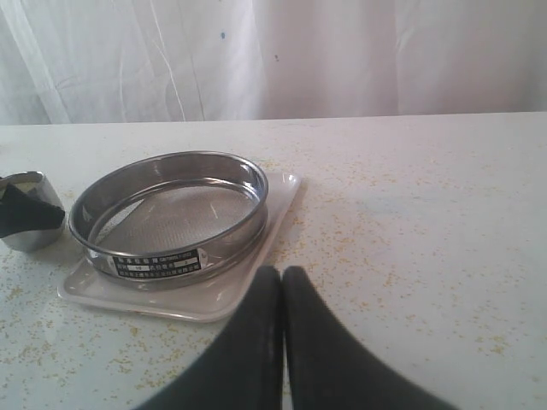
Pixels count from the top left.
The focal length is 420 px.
If the robot's rightward approach in the camera view was meant to end in line with the sieve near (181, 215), which error did it make, overshot or stopped short? Answer: Overshot.
If this photo were cut into a left photo and a right photo, which one, left or right, would the sieve mostly be missing from? Answer: Right.
